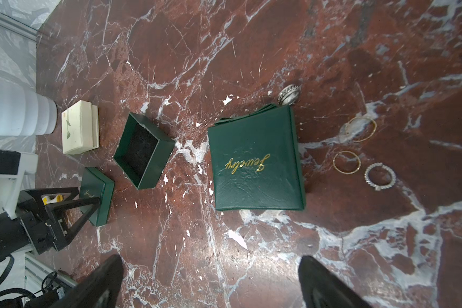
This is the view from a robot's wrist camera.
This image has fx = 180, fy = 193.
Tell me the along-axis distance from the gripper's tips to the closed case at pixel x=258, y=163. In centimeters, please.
8.5 cm in the pointing direction.
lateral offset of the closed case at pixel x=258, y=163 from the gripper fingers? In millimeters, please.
From here, 45 mm right.
